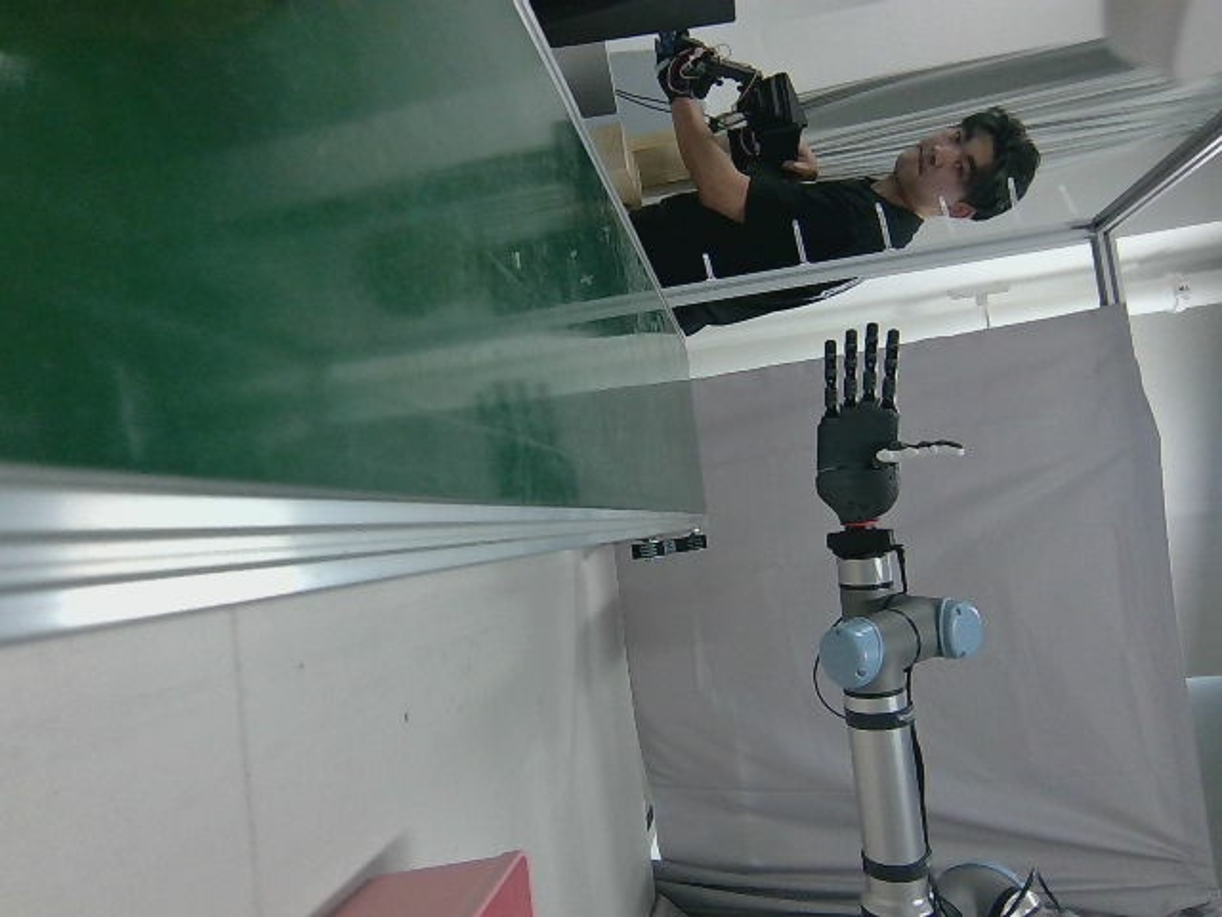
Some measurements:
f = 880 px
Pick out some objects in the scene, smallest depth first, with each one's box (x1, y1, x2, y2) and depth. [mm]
- black plastic part: [861, 848, 932, 885]; 1071 mm
- black plastic part: [846, 705, 915, 732]; 1079 mm
- black plastic part: [827, 527, 899, 560]; 1202 mm
- black plastic part: [815, 392, 899, 525]; 1215 mm
- black plastic part: [632, 531, 706, 560]; 1303 mm
- gray curtain: [619, 309, 1218, 917]; 1491 mm

